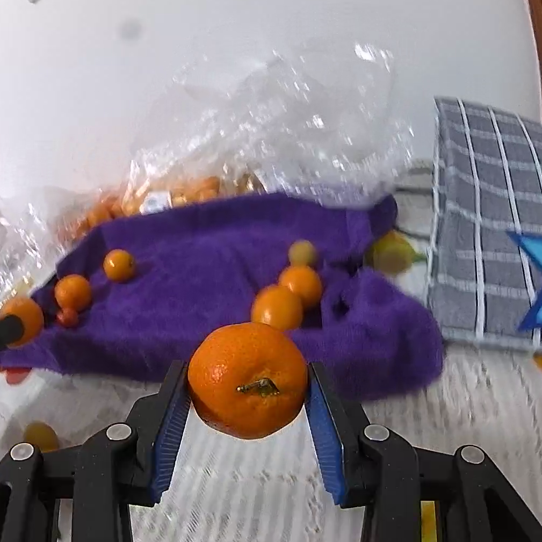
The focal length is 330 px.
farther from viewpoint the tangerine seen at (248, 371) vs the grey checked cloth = The grey checked cloth.
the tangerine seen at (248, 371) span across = 4 centimetres.
